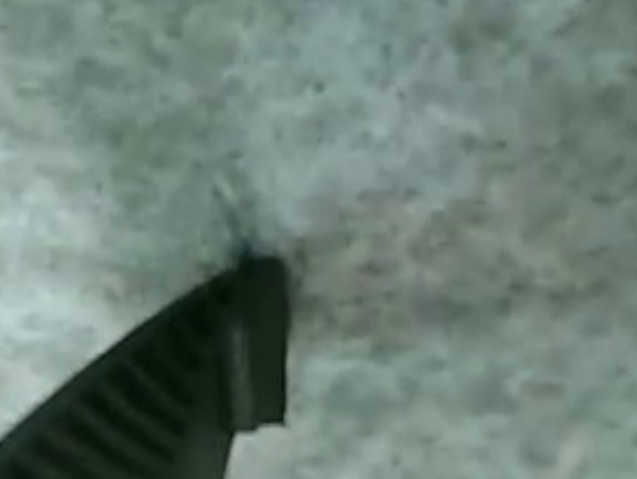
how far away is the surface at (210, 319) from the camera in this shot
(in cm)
roughly 11.6 cm
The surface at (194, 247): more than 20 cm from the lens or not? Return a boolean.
false
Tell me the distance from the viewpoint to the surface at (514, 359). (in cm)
roughly 13.7 cm
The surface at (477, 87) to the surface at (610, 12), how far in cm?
roughly 1.6 cm
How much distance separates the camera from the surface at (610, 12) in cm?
roughly 10.7 cm
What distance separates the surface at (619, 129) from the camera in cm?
roughly 11.6 cm
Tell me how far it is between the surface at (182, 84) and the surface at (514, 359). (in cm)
roughly 5.6 cm
